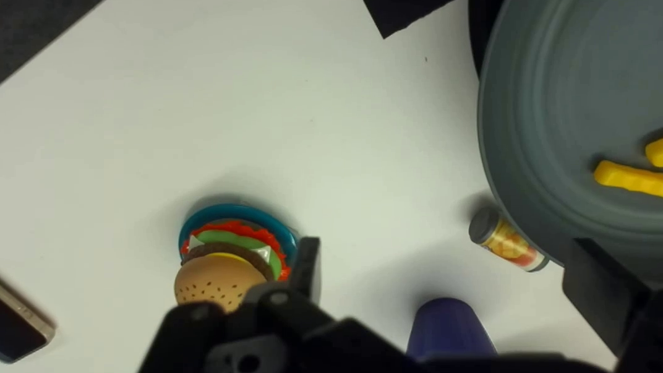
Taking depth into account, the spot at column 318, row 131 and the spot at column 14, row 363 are 41.0cm apart.
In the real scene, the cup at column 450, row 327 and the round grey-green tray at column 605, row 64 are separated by 19.8cm, point to point.
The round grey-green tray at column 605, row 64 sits 22.6cm from the camera.
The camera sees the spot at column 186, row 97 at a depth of 30.4cm.
